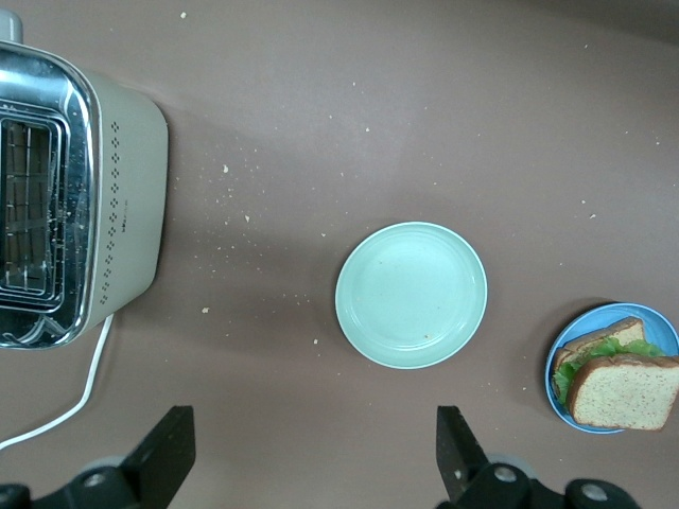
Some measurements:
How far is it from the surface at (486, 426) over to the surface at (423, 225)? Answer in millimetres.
322
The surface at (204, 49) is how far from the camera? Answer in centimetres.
47.7
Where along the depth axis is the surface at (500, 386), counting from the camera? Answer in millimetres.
593
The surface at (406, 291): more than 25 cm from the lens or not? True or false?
true
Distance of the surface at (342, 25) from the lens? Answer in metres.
0.483
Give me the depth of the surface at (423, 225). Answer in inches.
20.5
